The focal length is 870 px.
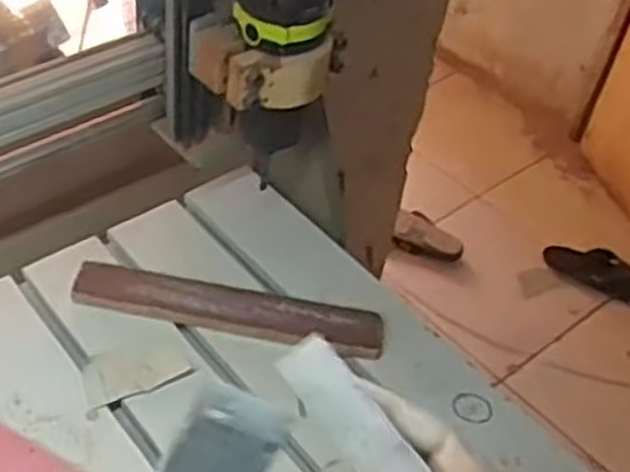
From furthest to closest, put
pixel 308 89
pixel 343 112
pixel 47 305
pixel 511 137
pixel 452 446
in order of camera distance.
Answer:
pixel 511 137 > pixel 343 112 > pixel 47 305 > pixel 308 89 > pixel 452 446

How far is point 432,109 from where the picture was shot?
2.23 metres

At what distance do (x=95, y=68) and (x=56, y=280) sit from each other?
0.22 meters

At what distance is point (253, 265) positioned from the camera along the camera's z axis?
0.93 metres

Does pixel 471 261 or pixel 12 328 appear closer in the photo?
pixel 12 328

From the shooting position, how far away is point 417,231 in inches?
80.06

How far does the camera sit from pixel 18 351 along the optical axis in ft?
2.63

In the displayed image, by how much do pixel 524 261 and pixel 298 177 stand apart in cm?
124.3

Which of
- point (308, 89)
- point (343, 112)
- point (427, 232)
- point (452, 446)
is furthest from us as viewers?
point (427, 232)

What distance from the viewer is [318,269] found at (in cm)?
95.2

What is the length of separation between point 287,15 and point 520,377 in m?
1.28

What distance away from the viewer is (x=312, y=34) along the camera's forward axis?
0.72 meters

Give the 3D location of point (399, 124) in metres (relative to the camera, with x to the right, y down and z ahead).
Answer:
(0.146, -0.197, 1.563)

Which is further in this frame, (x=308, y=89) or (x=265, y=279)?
(x=265, y=279)

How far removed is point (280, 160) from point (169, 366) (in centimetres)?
26.1

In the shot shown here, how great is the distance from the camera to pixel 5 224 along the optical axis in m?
1.07

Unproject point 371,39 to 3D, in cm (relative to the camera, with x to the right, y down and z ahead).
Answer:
(8.6, -30.8, 138.6)

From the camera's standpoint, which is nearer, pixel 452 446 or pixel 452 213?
pixel 452 446

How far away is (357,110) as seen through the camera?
148.2cm

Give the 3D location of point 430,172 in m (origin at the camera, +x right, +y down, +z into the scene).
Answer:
(0.276, -0.156, 2.166)

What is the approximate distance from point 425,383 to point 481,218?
133.7 centimetres

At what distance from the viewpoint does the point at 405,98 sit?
1.54m

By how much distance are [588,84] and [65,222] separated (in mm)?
1577
